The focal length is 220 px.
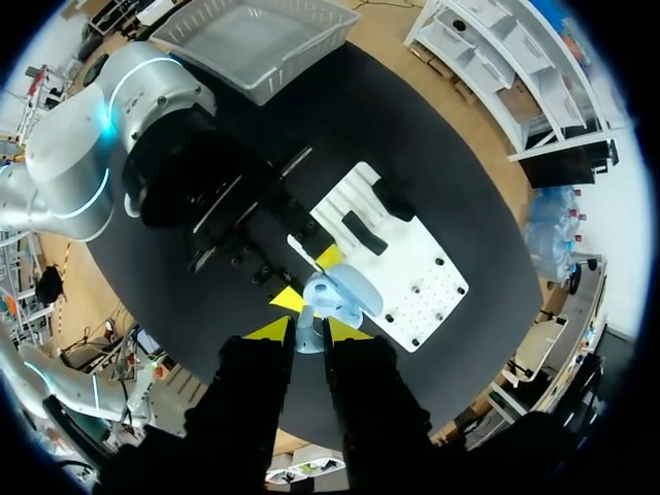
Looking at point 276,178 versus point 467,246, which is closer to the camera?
point 276,178

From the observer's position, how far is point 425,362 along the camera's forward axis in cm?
33.5

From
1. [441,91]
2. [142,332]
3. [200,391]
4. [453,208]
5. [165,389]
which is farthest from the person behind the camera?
[441,91]

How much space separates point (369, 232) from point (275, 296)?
0.172 metres

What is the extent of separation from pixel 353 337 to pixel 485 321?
443mm

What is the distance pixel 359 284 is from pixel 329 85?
0.315 meters

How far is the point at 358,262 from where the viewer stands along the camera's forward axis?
30.3cm

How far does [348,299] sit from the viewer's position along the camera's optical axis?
0.139 metres

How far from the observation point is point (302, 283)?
1.009 ft

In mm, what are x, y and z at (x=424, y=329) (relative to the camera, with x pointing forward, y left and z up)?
(321, -185, -153)

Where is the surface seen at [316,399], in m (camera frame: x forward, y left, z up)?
(0.329, 0.002, -0.297)

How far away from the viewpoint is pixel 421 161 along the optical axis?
302mm

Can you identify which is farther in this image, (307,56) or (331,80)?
(331,80)

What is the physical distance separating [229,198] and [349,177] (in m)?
0.194

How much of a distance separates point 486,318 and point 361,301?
1.345 ft

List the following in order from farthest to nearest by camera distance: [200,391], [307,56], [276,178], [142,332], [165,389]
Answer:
[142,332], [200,391], [165,389], [307,56], [276,178]

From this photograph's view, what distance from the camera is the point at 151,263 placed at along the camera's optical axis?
288mm

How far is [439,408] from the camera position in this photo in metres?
0.357

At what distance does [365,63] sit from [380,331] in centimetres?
45.9

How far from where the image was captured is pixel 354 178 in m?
0.292

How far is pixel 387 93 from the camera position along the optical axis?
0.289m

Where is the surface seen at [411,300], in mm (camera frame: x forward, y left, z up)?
(314, -150, -95)

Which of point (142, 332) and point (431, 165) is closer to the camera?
point (431, 165)
